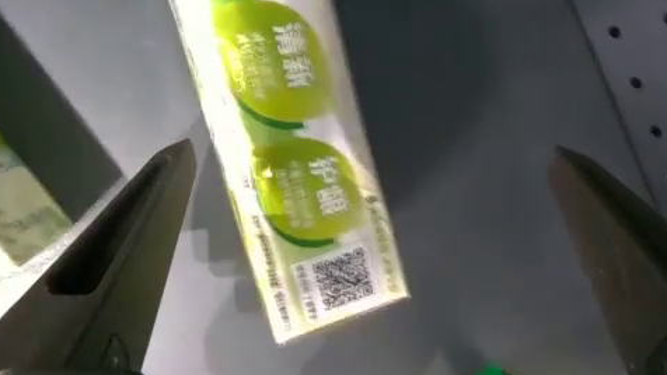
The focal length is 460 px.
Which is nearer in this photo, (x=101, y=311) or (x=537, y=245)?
(x=101, y=311)

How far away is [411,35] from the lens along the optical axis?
19.5cm

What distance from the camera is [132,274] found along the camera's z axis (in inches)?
3.44

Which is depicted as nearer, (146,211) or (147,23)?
(146,211)

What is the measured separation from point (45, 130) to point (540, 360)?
236mm

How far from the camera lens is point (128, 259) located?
8.6cm

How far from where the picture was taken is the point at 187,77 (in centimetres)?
17.2

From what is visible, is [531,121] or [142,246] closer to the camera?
[142,246]

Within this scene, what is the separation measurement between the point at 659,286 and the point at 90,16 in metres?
0.182

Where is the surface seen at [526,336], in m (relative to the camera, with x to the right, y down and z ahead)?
(0.093, 0.072, 0.222)

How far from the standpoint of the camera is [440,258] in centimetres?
20.9

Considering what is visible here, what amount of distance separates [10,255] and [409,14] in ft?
0.540

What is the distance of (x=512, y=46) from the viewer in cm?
20.3

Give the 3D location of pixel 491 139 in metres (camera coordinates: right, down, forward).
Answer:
(0.072, -0.022, 0.208)

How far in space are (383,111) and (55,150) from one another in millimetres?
125

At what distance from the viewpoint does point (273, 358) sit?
0.638 ft

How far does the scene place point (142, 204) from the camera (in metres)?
0.097

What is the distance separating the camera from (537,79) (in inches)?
8.14

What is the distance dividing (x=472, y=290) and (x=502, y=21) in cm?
12.3

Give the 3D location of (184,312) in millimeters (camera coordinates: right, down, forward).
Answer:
(-58, 49, 181)
